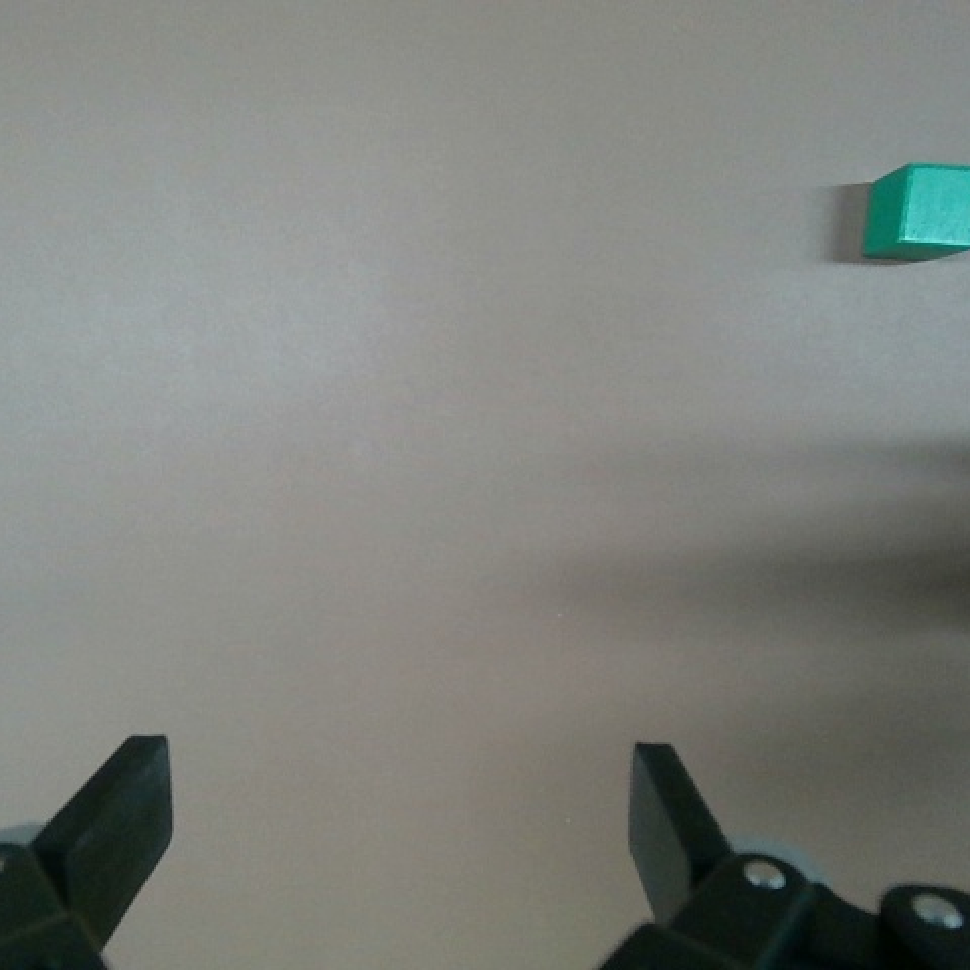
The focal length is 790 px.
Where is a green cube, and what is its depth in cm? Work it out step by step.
Pixel: (926, 207)
Edges: (921, 258), (928, 164)
Apparent size = sqrt((928 - 921)^2 + (258 - 164)^2) = 94 px
Real size ≈ 5.8 cm
Depth = focal length * real size / apparent size = 790 * 5.8 / 94 = 48.7 cm
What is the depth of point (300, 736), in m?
0.60
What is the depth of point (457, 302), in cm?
55.3
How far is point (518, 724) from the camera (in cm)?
59.3
